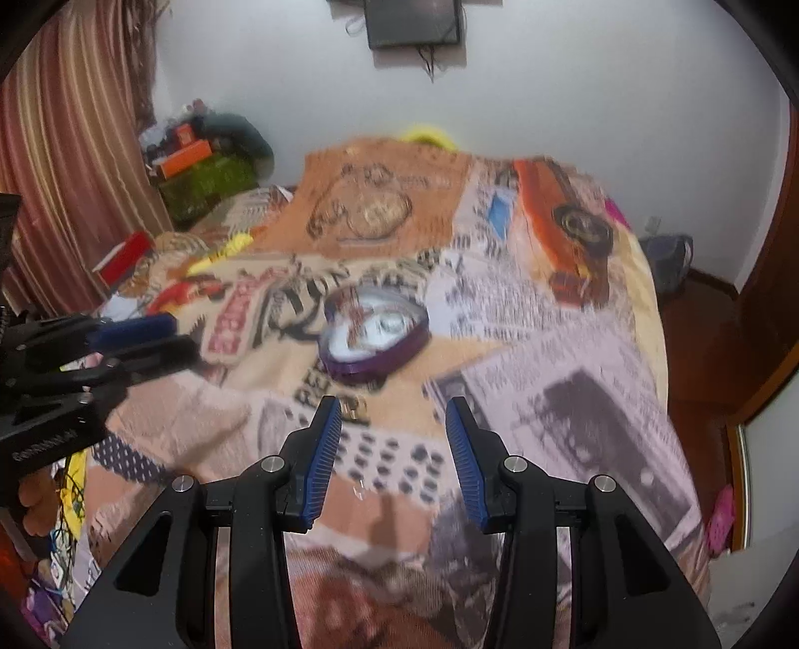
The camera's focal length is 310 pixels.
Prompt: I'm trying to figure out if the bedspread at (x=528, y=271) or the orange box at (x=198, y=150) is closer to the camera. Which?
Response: The bedspread.

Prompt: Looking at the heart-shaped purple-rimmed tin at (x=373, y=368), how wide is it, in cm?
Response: Probably around 9.0cm.

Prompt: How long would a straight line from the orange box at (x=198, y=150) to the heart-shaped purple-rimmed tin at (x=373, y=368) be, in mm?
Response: I'd say 1568mm.

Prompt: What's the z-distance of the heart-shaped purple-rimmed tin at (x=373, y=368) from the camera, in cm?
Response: Approximately 25.1cm.

